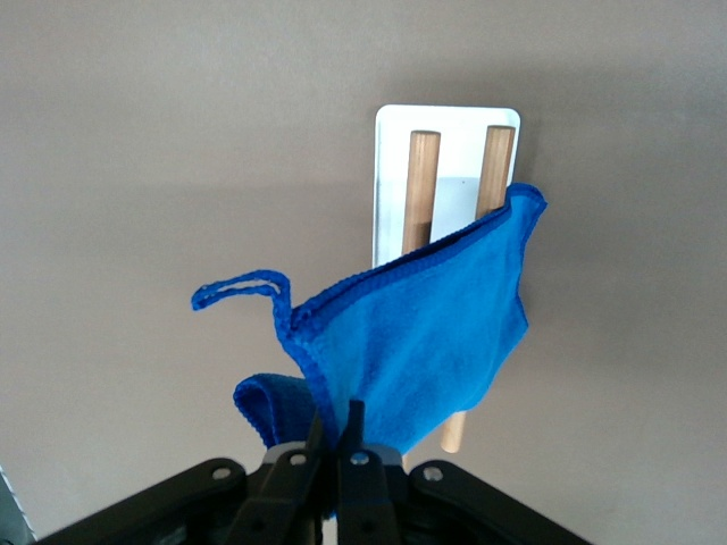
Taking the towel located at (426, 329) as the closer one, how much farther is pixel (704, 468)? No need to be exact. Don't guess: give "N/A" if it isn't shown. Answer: Roughly 255 mm farther from the camera.
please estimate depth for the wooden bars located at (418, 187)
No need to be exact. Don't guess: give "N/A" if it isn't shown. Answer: About 225 mm.
